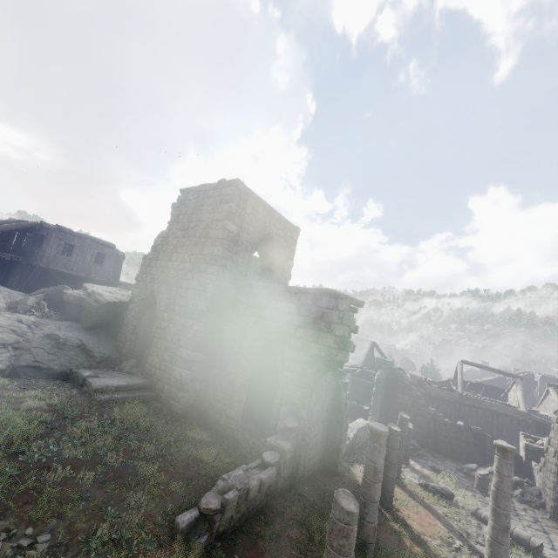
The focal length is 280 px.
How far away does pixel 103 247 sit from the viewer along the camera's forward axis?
23109 millimetres

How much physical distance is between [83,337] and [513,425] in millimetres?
31963

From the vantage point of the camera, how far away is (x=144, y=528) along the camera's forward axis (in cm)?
573

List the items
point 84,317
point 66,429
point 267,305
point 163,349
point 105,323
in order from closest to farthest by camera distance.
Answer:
point 66,429 → point 267,305 → point 163,349 → point 84,317 → point 105,323

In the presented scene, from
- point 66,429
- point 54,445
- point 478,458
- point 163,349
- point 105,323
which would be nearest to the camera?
point 54,445

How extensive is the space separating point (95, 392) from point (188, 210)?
353 inches

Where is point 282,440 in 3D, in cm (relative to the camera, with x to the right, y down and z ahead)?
(13, 520, 898)

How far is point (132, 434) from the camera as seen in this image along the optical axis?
8.41m

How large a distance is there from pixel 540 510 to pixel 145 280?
77.3 feet

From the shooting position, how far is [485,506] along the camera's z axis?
13383mm

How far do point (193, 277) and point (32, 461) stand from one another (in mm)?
7894

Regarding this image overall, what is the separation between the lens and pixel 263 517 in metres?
7.34

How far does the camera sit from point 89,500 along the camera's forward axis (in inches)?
233

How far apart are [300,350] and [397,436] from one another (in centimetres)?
537

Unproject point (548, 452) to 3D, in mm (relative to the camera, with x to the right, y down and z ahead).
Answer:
(14402, 9237, 14891)

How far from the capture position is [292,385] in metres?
10.0

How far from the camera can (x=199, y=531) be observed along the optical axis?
5.96 metres

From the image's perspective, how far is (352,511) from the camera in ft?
17.3

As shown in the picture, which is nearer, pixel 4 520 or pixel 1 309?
pixel 4 520

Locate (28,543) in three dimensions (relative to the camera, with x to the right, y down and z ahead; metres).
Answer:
(-4.34, 4.58, 4.83)

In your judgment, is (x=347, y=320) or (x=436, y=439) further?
(x=436, y=439)

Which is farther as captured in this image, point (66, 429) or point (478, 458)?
point (478, 458)

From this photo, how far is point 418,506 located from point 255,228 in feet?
46.5
